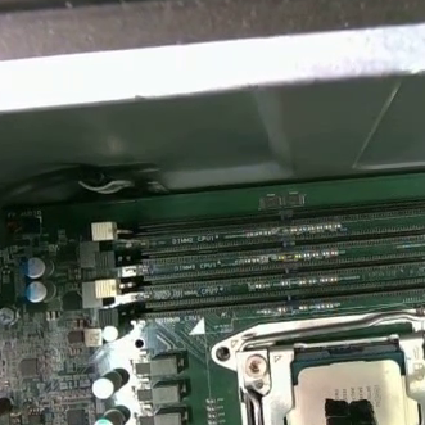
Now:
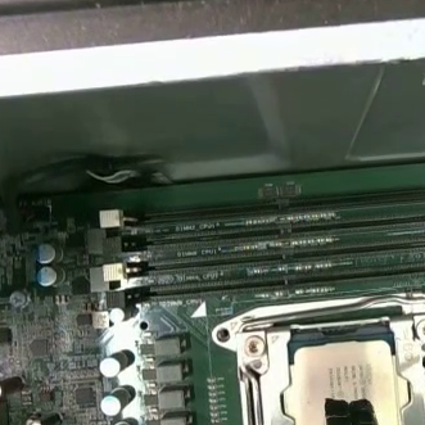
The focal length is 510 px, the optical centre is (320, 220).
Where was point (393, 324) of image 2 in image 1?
[403, 342]
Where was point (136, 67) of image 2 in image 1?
[116, 79]
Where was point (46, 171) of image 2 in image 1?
[33, 182]
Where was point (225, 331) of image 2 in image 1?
[225, 350]
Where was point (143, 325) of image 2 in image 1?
[138, 343]
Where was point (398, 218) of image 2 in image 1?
[408, 230]
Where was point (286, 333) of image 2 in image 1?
[290, 351]
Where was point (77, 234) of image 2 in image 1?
[69, 246]
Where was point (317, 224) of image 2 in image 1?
[322, 236]
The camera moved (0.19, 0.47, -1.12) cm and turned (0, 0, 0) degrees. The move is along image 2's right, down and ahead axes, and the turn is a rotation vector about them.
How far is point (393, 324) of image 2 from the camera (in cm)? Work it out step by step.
In image 1: (403, 342)
Lens distortion: small
With the camera's turn undone = (403, 342) rotated by (0, 0, 0) degrees = (403, 342)
Disparity in y = 342 - 324 = 18 px
Pixels from centre = 342 - 220 = 122 px
Depth = (focal length * move down - pixels from centre * move ahead) / disparity = (510 * 0.47 - 122 * (-1.12)) / 18 = (239.7 - (-136.64)) / 18 = 376.34 / 18 = 20.9 cm
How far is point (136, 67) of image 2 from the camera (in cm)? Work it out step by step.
In image 1: (116, 79)
Lens distortion: small
With the camera's turn undone = (116, 79) rotated by (0, 0, 0) degrees = (116, 79)
Disparity in x = 116 - 136 = -20 px
Pixels from centre = 116 - 320 = -204 px
Depth = (focal length * move right - pixels from centre * move ahead) / disparity = (510 * 0.19 - (-204) * (-1.12)) / (-20) = (96.9 - 228.48) / (-20) = -131.58 / (-20) = 6.6 cm
